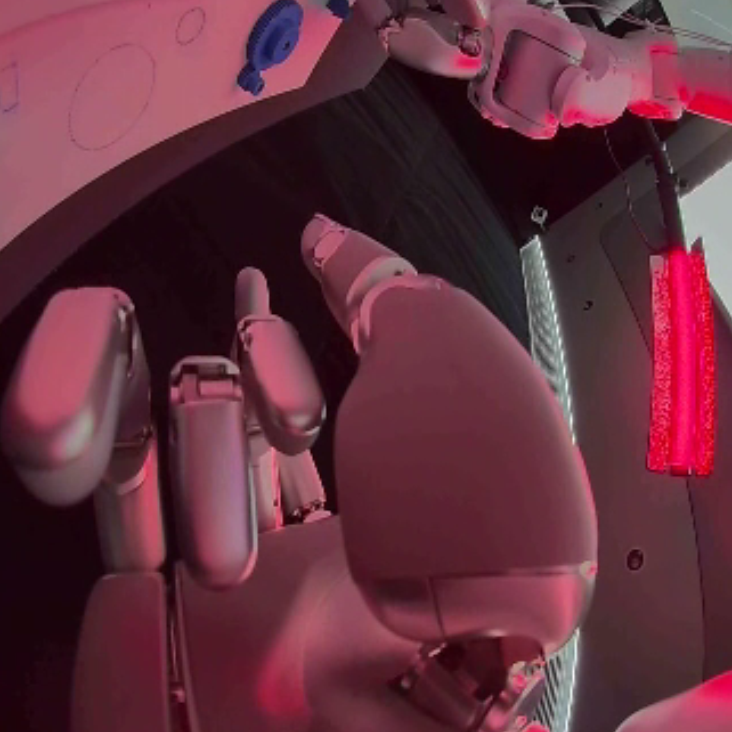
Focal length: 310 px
From where the picture was taken, point 110,151 is about 5.6 inches away.
Between point 302,60 and point 108,101, the nearer to the camera turns out to be point 108,101.
In this image, point 179,172 is behind point 174,44 by roughly 5.4 inches.
Point 331,60 appears at a camera distance of 14.9 inches.
Relative to the camera, point 183,133 sits at a depth of 8.7 inches.
